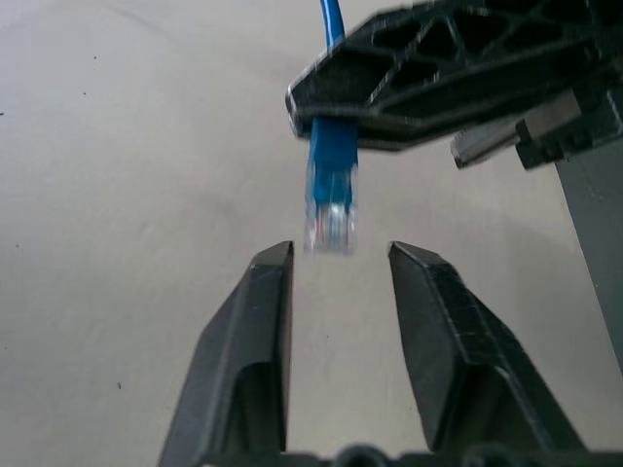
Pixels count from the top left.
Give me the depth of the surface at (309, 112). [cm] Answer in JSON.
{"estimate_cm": 8.6}
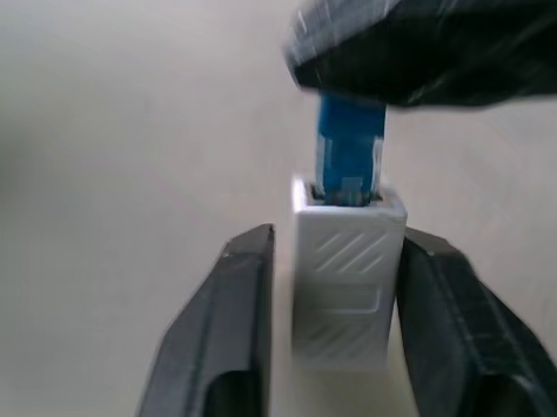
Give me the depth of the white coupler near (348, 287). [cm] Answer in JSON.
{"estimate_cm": 9.0}
